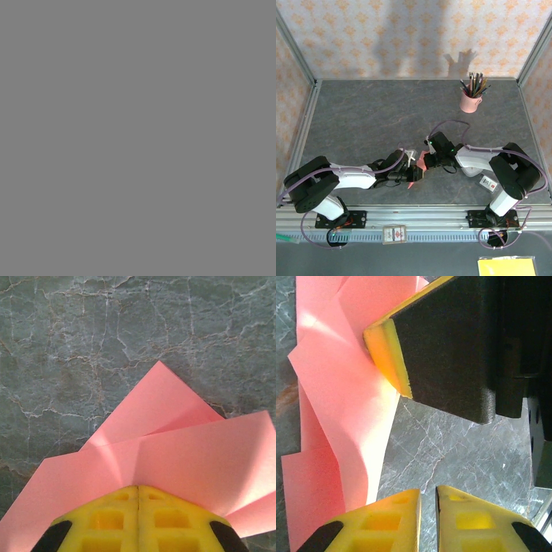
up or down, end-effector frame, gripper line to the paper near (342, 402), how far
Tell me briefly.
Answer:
Just 3.1cm up.
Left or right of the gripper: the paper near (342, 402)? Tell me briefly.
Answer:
My answer: left.
